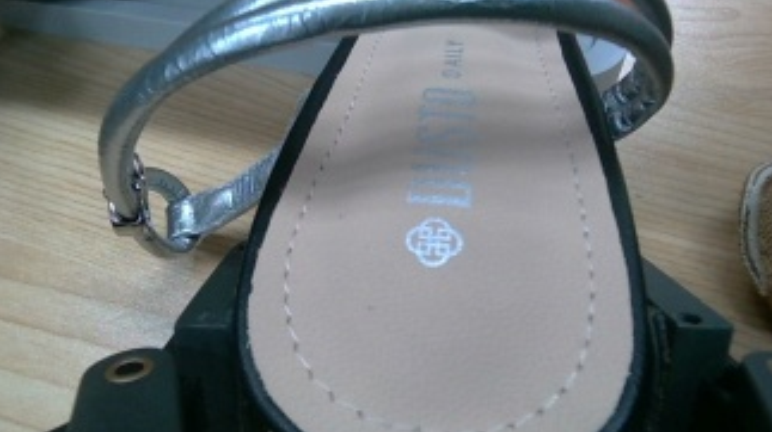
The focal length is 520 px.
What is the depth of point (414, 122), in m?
0.07
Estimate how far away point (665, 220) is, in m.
0.13
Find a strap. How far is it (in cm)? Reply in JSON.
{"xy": [316, 3], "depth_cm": 5.3}
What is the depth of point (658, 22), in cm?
6.6
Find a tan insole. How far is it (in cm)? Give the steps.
Pixel: (440, 299)
Opposite edges: (259, 254), (622, 254)
Apparent size = 622 − 259 = 363 px
Physical size ≈ 4.3 cm
Distance from the camera = focal length × physical size ÷ apparent size = 520 × 4.3 ÷ 363 = 6.2 cm
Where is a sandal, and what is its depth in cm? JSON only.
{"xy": [443, 342], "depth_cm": 5.6}
